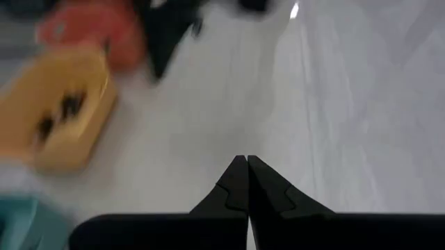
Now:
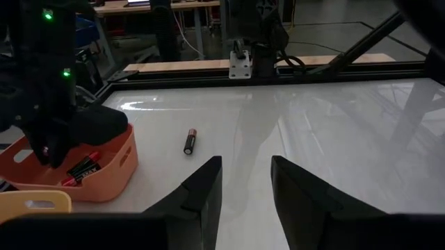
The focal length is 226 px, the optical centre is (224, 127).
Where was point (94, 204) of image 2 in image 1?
[121, 71]
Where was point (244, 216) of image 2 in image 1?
[239, 78]
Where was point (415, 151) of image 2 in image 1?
[407, 32]
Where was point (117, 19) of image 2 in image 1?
out of view
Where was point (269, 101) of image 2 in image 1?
out of view
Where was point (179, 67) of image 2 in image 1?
out of view
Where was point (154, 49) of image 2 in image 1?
out of view
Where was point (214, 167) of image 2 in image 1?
on the gripper
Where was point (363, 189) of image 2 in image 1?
[344, 61]
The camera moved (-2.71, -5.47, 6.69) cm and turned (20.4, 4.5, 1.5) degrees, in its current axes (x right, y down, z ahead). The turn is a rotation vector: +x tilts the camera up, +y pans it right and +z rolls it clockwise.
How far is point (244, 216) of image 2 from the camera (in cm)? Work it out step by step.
Match in image 1: (239, 78)
Lens distortion: small
Without the rotation = (239, 78) rotated by (-20.4, -4.5, -1.5) degrees = (221, 159)
Disparity in y = 159 - 216 = -57 px
Pixels from centre = 159 - 127 = 32 px
Depth = (focal length * move down - pixels from centre * move ahead) / disparity = (226 * (-5.47) - 32 * 6.69) / (-57) = (-1236.22 - 214.08) / (-57) = -1450.3 / (-57) = 25.4 cm
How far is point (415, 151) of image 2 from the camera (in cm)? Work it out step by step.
Match in image 1: (407, 32)
Lens distortion: small
Without the rotation = (407, 32) rotated by (-20.4, -4.5, -1.5) degrees = (366, 116)
Disparity in x = 366 - 415 = -49 px
Pixels from centre = 366 - 224 = 142 px
Depth = (focal length * move right - pixels from centre * move ahead) / disparity = (226 * (-2.71) - 142 * 6.69) / (-49) = (-612.46 - 949.98) / (-49) = -1562.44 / (-49) = 31.9 cm
